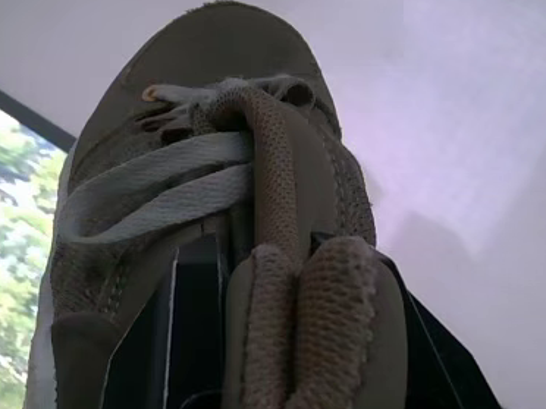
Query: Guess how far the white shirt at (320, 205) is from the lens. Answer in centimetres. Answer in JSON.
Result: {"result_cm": null}
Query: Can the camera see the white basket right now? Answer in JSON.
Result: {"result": false}
Query: Find the large grey shoe and give the pixel. Answer in JSON.
Result: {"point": [185, 156]}
